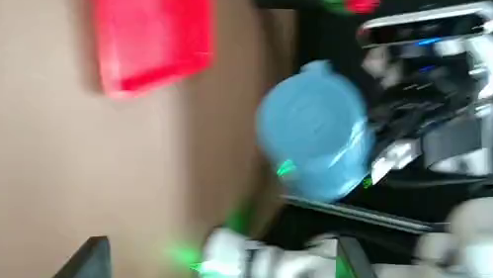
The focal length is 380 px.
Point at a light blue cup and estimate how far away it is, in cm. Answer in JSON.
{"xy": [314, 134], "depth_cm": 31.9}
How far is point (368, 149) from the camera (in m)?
0.33
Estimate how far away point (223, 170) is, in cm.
111.0
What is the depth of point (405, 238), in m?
1.44
